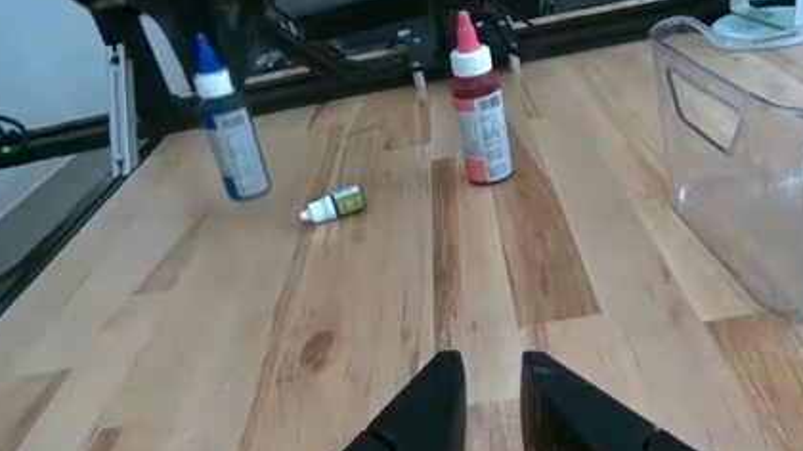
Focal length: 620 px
Query: how much further forward from the jaw tips to the pink-red bottle seen at [478, 100]
(Unit: centimetres) Just the number.
Result: 35.0
Query: does the gripper's pointing line pass within 3.7 cm of the pink-red bottle seen at [478, 100]
Result: Yep
